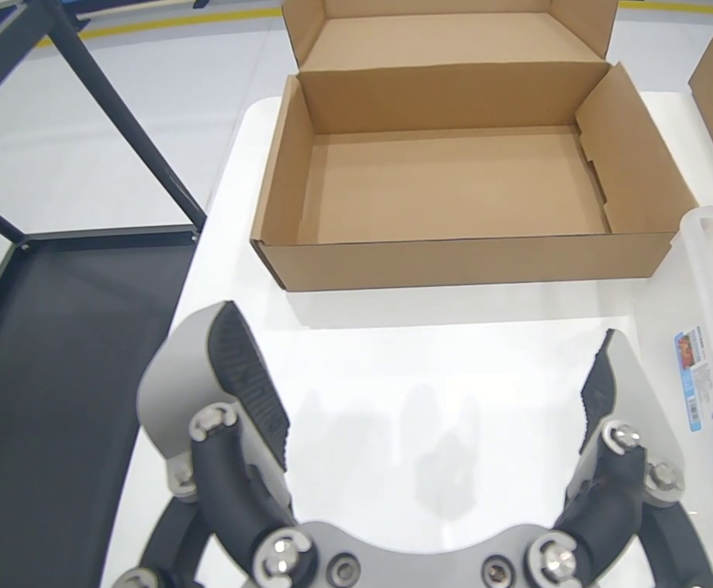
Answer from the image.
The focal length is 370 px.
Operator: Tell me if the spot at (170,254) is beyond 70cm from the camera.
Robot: No.
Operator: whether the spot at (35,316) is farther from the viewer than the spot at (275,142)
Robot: Yes.
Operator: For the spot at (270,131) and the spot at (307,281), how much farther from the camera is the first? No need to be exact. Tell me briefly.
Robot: By about 13cm.
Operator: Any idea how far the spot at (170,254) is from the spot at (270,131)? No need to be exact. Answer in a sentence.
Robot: It's about 23cm.
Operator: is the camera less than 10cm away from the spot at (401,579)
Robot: Yes.
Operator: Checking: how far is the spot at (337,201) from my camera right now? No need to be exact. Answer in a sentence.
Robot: It's 36cm away.
